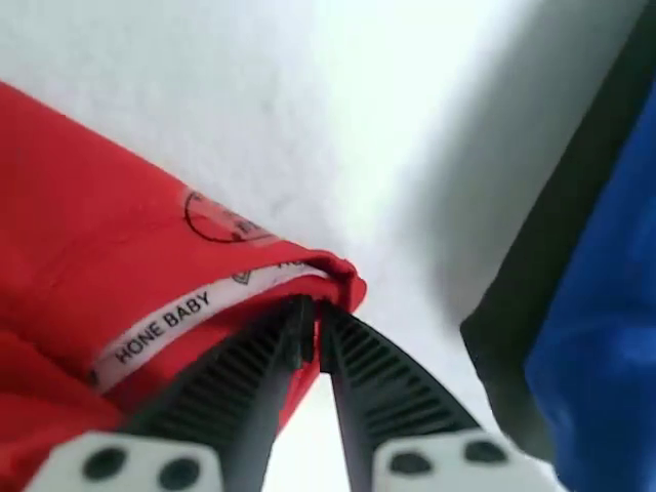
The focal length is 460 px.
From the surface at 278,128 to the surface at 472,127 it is 0.052 m.
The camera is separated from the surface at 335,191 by 0.125 m.
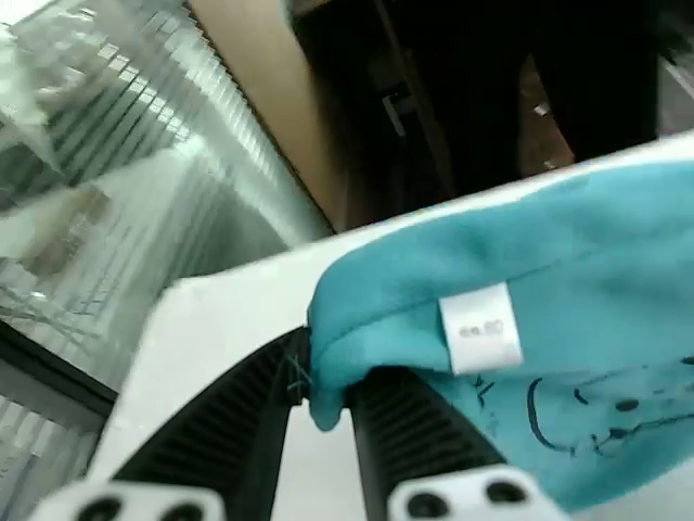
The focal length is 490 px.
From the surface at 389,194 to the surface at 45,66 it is 1.395 m.
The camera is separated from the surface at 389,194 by 2.023 m.
